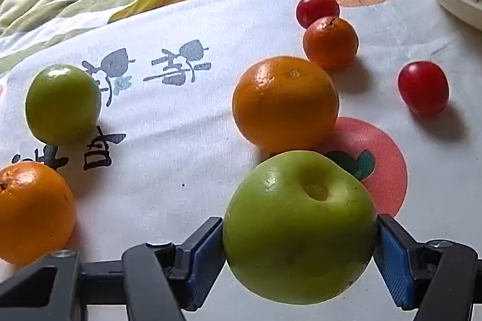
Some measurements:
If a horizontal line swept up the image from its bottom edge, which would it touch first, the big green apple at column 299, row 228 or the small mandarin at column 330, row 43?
the big green apple
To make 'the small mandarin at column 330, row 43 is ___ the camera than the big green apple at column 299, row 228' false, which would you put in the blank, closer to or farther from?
closer to
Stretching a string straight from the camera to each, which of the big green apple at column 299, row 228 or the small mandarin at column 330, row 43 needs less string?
the big green apple
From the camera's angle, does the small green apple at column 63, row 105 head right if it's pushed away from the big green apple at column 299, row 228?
no
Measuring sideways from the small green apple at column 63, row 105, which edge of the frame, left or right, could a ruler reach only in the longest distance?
right
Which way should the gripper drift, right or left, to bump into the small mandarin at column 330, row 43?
right
